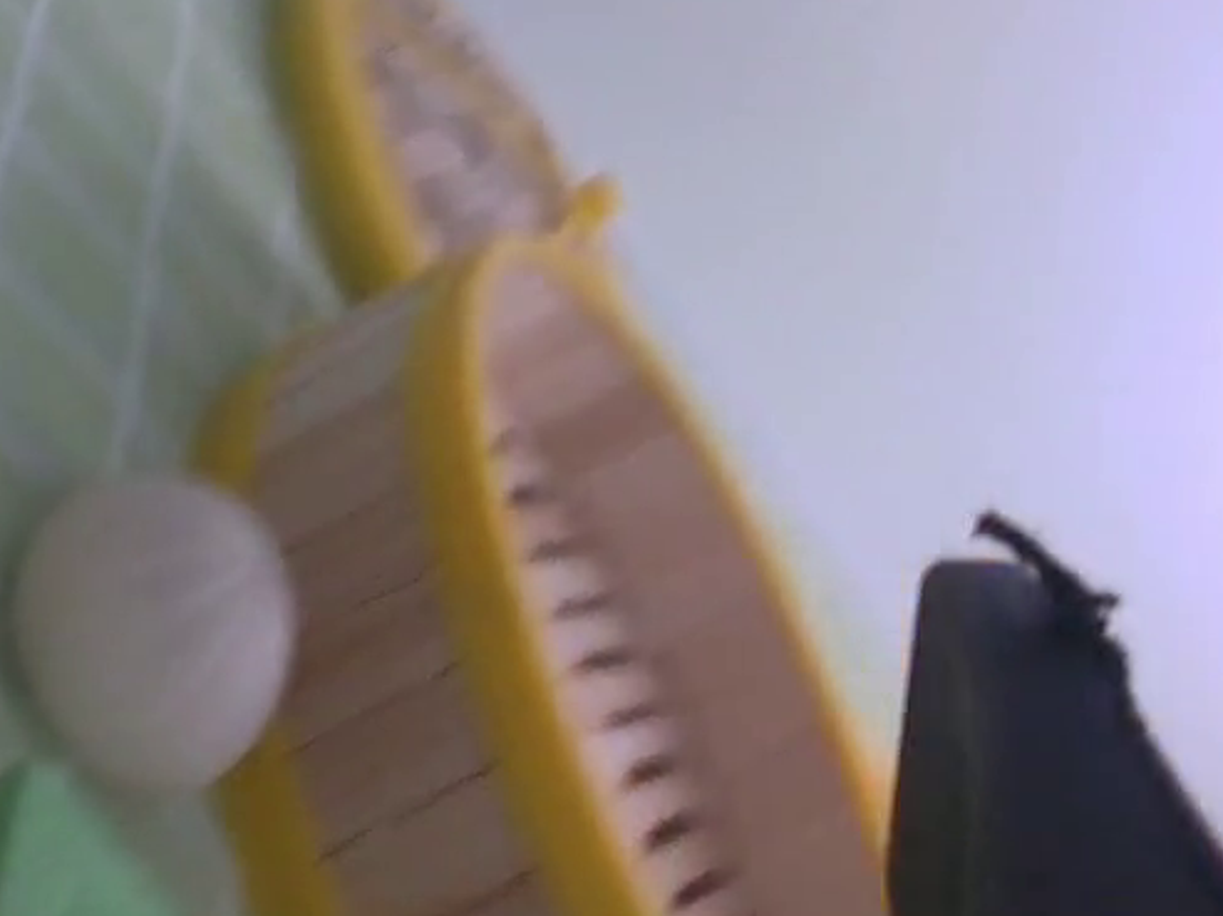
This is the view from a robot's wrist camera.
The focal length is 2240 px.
<question>Does the off-white bun at pixel (x=155, y=634) fit in 2.1 cm of space side to side?
[A] Yes [B] No</question>
<answer>B</answer>
<question>Camera distance of the basket at pixel (x=388, y=634)?
[A] 22.2 cm [B] 40.8 cm [C] 12.1 cm [D] 75.0 cm</question>
<answer>B</answer>
<question>How far are the off-white bun at pixel (x=155, y=634) and the basket at pixel (x=388, y=634) from each other?
[A] 3.2 cm [B] 5.9 cm</question>
<answer>B</answer>
